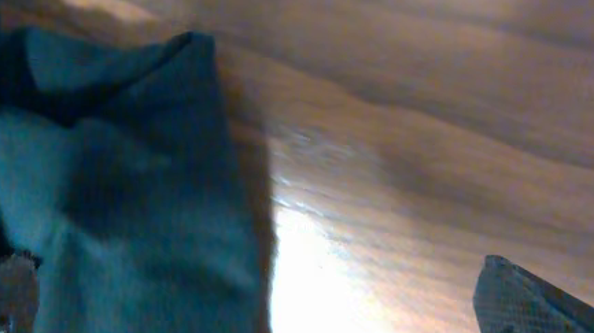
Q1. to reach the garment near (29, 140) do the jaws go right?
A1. No

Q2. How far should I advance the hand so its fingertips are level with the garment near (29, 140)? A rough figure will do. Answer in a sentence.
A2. The remaining forward travel before the fingers are even with the garment near (29, 140) is 2 in.

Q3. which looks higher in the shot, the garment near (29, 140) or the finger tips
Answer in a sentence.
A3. The garment near (29, 140) is higher in the shot.

